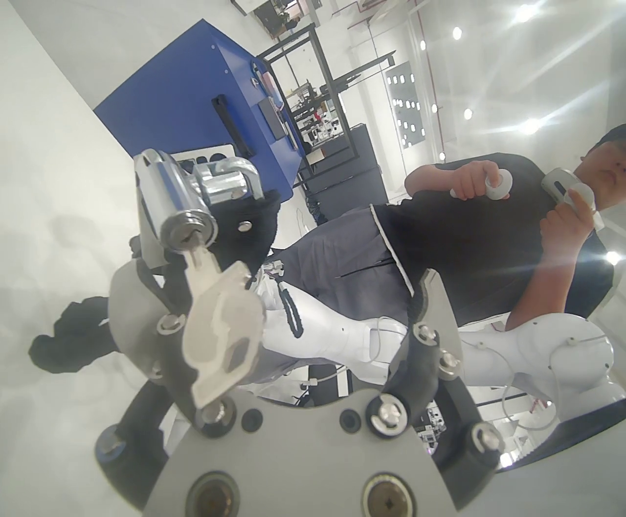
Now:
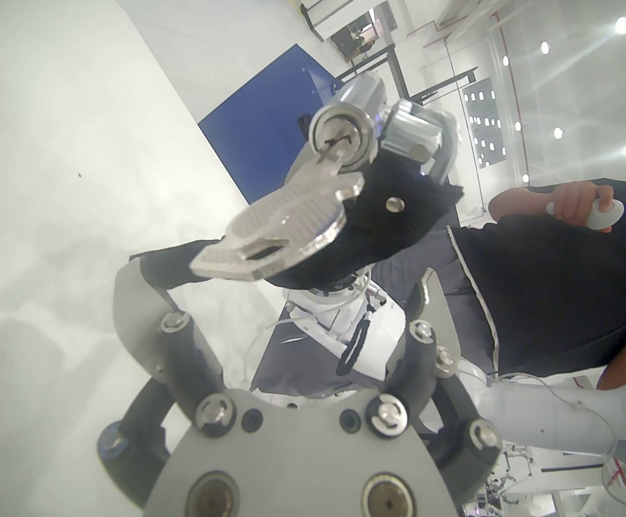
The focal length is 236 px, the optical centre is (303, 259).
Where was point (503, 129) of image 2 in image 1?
[421, 111]
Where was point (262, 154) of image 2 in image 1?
[177, 138]
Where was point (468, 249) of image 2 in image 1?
[388, 224]
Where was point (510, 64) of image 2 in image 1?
[427, 49]
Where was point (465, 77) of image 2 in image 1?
[386, 60]
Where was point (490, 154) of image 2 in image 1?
[411, 135]
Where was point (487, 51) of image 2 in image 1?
[407, 34]
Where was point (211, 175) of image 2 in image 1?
[113, 164]
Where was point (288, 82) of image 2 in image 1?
[198, 59]
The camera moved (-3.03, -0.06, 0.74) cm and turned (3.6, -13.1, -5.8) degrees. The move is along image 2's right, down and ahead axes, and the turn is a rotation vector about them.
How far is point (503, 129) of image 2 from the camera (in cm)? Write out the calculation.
Match in image 1: (421, 111)
Lens distortion: too large to triangulate
Estimated depth ≈ 495.0 cm
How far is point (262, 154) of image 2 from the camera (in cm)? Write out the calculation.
Match in image 1: (177, 138)
Lens distortion: small
Without the rotation = (177, 138) rotated by (-3.6, 13.1, 5.8) degrees = (253, 157)
Shift in x = 253 - 262 = -9 px, too small to triangulate
Estimated depth ≈ 59.1 cm
